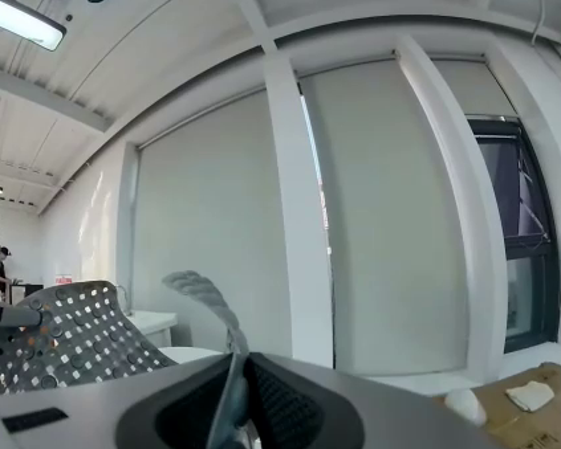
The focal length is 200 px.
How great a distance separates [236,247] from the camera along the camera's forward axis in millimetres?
1269

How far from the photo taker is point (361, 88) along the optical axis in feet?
4.223

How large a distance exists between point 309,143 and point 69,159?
315.4 cm

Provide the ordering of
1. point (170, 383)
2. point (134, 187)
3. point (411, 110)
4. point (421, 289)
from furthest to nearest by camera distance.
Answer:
point (134, 187)
point (411, 110)
point (421, 289)
point (170, 383)

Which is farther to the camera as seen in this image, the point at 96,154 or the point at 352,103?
the point at 96,154

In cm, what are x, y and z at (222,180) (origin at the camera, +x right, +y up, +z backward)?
(-41.0, 32.3, -140.5)

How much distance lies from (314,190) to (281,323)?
78.3cm

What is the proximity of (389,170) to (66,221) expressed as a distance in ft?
12.245

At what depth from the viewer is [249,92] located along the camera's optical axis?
1.505 metres

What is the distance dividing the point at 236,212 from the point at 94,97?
6.245 feet

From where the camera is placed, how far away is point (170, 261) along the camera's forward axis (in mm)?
1397

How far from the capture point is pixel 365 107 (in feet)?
4.112

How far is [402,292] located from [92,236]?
277.0 centimetres

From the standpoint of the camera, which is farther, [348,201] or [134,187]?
[134,187]

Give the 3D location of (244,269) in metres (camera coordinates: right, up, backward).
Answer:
(-0.221, -0.283, -1.224)

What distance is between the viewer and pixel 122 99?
149.4cm

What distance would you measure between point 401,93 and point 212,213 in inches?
60.97

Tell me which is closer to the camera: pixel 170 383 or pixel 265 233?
pixel 170 383

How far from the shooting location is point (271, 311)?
1.121 metres

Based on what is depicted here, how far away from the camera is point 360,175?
118.0 centimetres

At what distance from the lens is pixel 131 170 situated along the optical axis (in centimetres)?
171.1

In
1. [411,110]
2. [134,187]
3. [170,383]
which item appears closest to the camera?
[170,383]

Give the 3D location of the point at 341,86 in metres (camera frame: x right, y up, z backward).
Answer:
(0.455, 0.983, -1.329)
